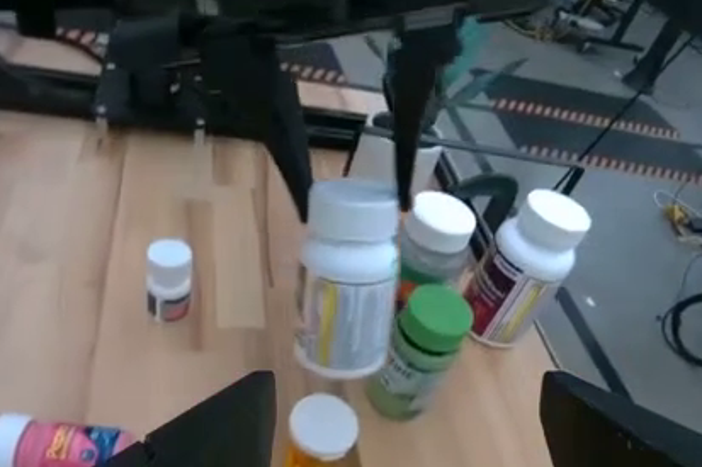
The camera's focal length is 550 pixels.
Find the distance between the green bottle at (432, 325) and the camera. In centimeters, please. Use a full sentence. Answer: The green bottle at (432, 325) is at a depth of 34.0 cm.
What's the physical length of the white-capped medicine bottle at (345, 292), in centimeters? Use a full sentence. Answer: The true length of the white-capped medicine bottle at (345, 292), not its pixel size, is 10.1 cm.
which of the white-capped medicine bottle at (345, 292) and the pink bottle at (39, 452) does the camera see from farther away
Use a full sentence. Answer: Measured from the camera, the farther of the white-capped medicine bottle at (345, 292) and the pink bottle at (39, 452) is the pink bottle.
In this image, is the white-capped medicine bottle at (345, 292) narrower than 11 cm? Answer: Yes.
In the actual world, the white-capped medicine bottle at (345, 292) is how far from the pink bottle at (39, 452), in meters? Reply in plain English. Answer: Straight-line distance, the white-capped medicine bottle at (345, 292) to the pink bottle at (39, 452): 0.219 m.
